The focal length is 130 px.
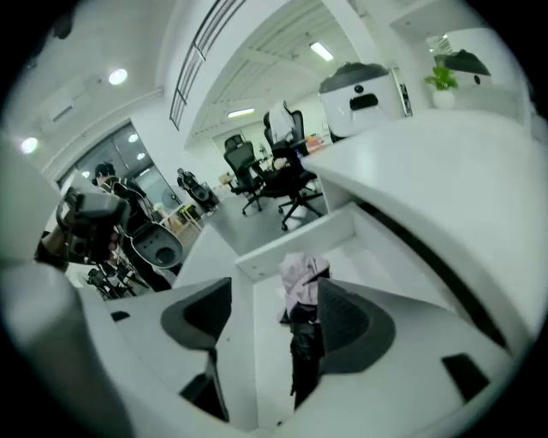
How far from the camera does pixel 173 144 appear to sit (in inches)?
135.30

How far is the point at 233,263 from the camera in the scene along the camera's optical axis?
0.28 metres

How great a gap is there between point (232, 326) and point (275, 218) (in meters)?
1.52

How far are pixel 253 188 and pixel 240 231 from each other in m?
0.68

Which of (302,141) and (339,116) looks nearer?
(339,116)

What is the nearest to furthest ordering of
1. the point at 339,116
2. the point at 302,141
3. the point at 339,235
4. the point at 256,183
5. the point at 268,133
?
the point at 339,235, the point at 339,116, the point at 302,141, the point at 268,133, the point at 256,183

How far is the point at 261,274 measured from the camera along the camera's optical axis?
309 millimetres

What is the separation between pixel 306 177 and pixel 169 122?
532.0cm

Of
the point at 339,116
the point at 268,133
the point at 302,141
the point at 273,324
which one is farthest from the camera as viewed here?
the point at 268,133

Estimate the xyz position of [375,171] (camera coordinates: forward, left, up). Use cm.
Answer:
(9.0, -8.7, 3.9)

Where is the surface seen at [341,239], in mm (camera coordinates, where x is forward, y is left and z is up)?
(274, -154, -49)

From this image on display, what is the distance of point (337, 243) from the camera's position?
0.28m

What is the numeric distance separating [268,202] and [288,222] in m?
0.87

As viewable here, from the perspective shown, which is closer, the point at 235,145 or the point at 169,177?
the point at 235,145

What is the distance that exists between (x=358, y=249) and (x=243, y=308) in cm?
27.3

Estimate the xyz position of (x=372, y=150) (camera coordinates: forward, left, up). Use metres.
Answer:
(0.122, -0.119, 0.081)

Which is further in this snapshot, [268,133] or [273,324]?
[268,133]

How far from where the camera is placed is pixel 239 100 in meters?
2.98

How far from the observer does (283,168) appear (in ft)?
3.56

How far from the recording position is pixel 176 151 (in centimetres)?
359.3

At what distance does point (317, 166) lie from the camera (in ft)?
0.56

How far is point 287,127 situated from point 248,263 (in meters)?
1.31

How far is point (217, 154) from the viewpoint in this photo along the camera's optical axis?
4542 millimetres
